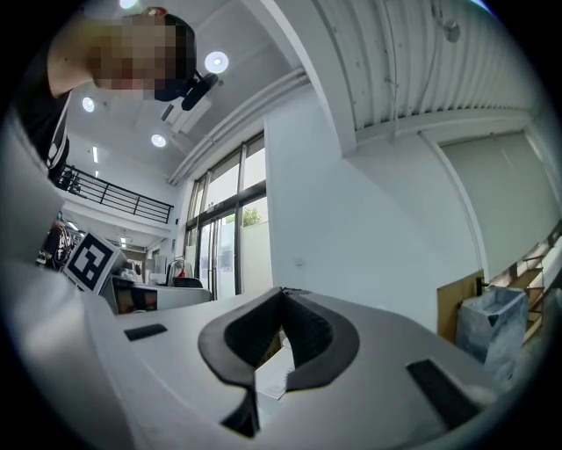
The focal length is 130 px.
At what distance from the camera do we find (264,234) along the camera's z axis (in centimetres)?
224.8

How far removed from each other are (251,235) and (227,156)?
9.843ft

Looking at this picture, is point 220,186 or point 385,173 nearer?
point 385,173

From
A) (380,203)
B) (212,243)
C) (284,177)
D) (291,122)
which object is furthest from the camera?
(212,243)

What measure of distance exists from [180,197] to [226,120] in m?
3.449

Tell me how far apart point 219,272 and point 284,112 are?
374.5cm

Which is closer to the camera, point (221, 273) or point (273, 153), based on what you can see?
point (273, 153)

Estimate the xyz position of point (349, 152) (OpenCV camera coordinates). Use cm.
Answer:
(84.1, -87.9, 143.1)

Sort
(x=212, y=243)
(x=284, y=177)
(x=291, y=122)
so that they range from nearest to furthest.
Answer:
(x=284, y=177) < (x=291, y=122) < (x=212, y=243)

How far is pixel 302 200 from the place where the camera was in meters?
1.652

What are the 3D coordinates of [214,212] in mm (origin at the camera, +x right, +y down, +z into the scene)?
(-1689, -274, 3105)

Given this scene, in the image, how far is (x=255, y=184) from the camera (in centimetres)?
257.3

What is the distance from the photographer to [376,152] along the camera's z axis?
1.291 m

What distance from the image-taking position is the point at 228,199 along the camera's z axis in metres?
2.926

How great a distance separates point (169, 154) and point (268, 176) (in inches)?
211.66

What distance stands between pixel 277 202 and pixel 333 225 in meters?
0.829

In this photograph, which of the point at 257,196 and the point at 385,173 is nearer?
the point at 385,173

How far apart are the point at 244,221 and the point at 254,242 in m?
0.522

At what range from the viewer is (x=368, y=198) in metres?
1.248

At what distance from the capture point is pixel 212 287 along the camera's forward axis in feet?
8.516

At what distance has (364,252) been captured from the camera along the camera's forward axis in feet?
3.776

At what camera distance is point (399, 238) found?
1.006 metres

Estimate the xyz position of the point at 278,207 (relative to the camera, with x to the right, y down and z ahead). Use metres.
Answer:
(-0.047, -0.212, 1.817)
